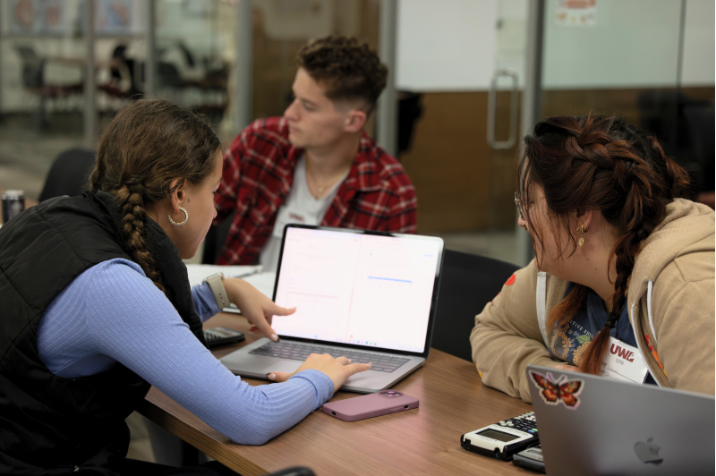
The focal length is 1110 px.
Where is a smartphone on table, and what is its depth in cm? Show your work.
Position in the image: (370, 405)
Edge pixels: (323, 412), (417, 399)
Size in the image = sqrt((417 - 323)^2 + (412 - 399)^2) = 95 px
Physical size: about 13.9 cm
Depth = focal length * physical size / size in the image = 1110 * 13.9 / 95 = 162.4 cm
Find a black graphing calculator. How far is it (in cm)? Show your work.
Position in the image: (503, 437)
Edge pixels: (463, 446), (536, 429)
Size in the image = sqrt((536 - 463)^2 + (446 - 429)^2) = 75 px
Physical size: about 10.3 cm
Depth = focal length * physical size / size in the image = 1110 * 10.3 / 75 = 152.4 cm
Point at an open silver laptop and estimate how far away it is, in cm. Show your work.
Position in the image: (350, 303)
Edge pixels: (221, 359), (439, 271)
Size in the image = sqrt((439 - 221)^2 + (359 - 271)^2) = 235 px
Physical size: about 39.3 cm
Depth = focal length * physical size / size in the image = 1110 * 39.3 / 235 = 185.6 cm
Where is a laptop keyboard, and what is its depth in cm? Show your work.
Position in the image: (331, 351)
Edge pixels: (249, 352), (408, 360)
Size in the image = sqrt((408 - 249)^2 + (360 - 352)^2) = 159 px
Physical size: about 26.6 cm
Depth = focal length * physical size / size in the image = 1110 * 26.6 / 159 = 185.7 cm
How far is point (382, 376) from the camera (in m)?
1.743
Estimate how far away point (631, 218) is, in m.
1.544
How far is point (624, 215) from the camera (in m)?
1.547
